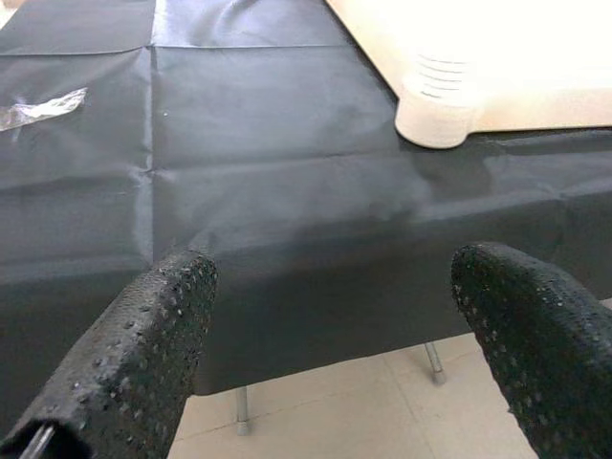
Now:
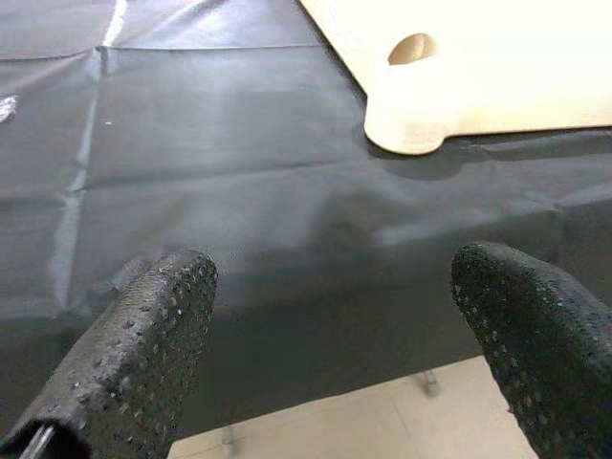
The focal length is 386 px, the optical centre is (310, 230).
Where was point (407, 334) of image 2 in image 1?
[428, 305]
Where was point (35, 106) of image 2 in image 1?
[100, 98]
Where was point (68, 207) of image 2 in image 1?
[142, 185]
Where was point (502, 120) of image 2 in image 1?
[517, 119]
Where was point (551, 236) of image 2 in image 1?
[558, 222]
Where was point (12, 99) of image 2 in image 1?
[83, 91]
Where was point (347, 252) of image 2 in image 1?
[381, 230]
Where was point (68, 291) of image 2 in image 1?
[151, 253]
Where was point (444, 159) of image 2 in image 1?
[465, 152]
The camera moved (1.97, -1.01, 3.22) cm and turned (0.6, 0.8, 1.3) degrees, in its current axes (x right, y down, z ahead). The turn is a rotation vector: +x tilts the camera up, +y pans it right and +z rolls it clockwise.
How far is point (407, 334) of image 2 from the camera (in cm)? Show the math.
In image 1: (428, 305)
Lens distortion: small
Corrected for the turn = (428, 305) rotated by (-0.6, -0.8, -1.3) degrees = (424, 306)
Shift in y = 306 − 334 = -28 px
Pixels from centre = 306 − 230 = 76 px
Depth = (focal length × move down − pixels from centre × move ahead) ÷ shift = (386 × (-1.01) − 76 × 3.22) ÷ (-28) = (-389.86 − 244.72) ÷ (-28) = -634.58 ÷ (-28) = 22.7 cm
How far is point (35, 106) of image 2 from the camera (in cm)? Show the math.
In image 1: (100, 98)
Lens distortion: small
Corrected for the turn = (100, 98) rotated by (-0.6, -0.8, -1.3) degrees = (91, 106)
Shift in x = 91 − 35 = 56 px
Pixels from centre = 91 − 310 = -219 px
Depth = (focal length × move right − pixels from centre × move ahead) ÷ shift = (386 × 1.97 − (-219) × 3.22) ÷ 56 = (760.42 − (-705.18)) ÷ 56 = 1465.6 ÷ 56 = 26.2 cm
